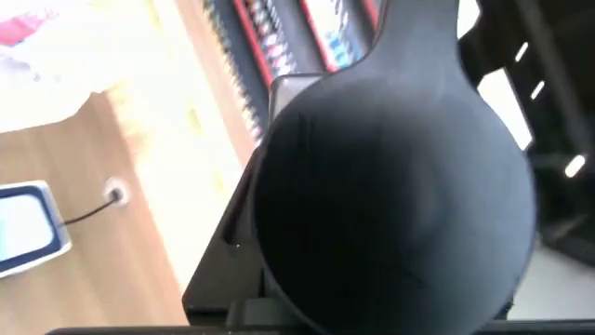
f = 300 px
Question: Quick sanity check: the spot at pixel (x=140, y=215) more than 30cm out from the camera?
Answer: Yes.

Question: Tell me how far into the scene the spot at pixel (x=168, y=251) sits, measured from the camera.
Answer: About 63.5cm.

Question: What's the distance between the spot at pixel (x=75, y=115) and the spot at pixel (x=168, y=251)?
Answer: About 31.3cm.

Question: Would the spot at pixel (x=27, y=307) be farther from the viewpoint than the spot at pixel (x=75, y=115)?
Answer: No.

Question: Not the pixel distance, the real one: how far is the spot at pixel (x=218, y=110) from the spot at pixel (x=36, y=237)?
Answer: About 27.0cm.

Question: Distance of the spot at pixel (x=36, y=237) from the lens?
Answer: About 33.8cm.

